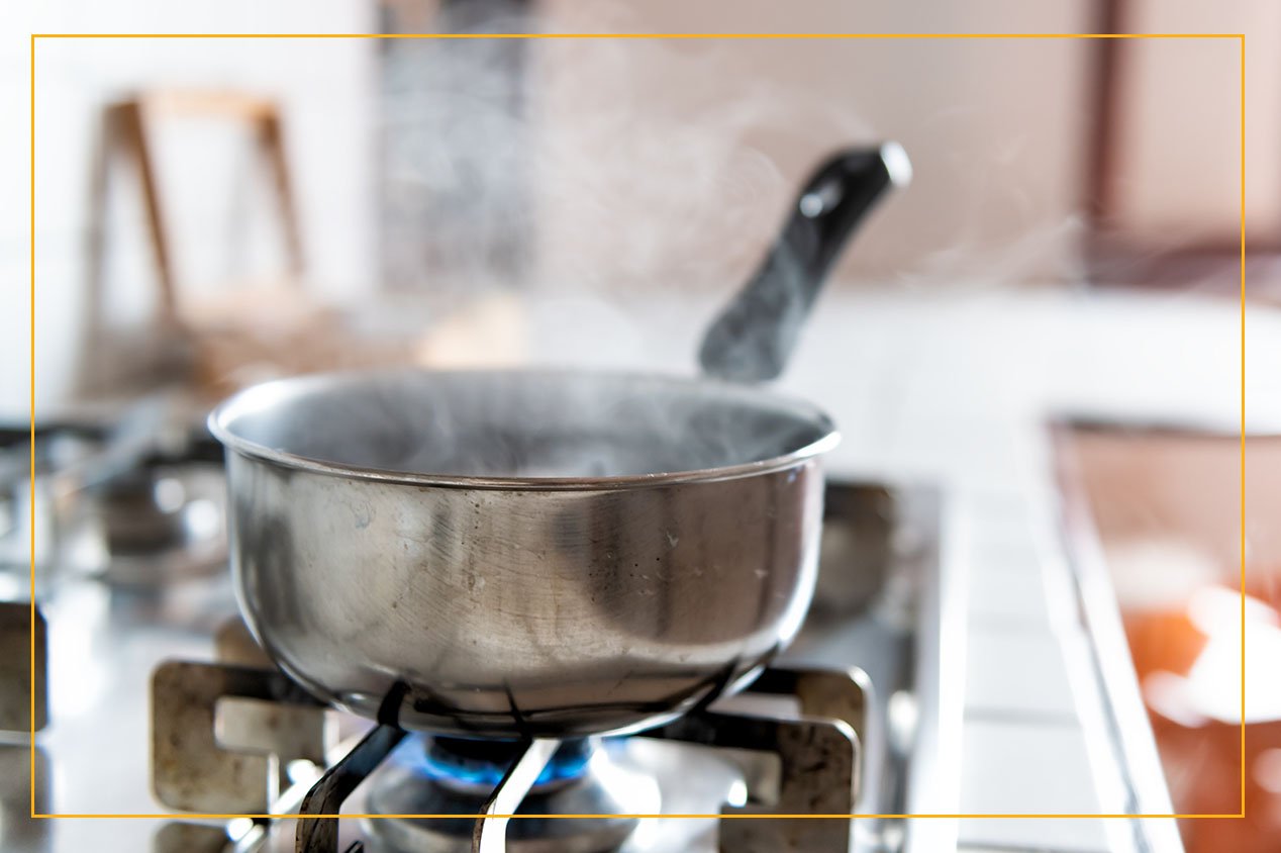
Along the viewing direction, how far away is the stainless steel saucepan @ x=544, y=520 (cm)? Just the number. -> 43.2
wondering how long the gas burner @ x=481, y=775 is
(Unit: cm) Just the number. -> 8.2
Of the black pot handle and the gas burner @ x=481, y=775, which is a longer way from the camera? -> black pot handle
Report the depth value at the blue flame. (Unit: cm) Just the number. -> 50.4
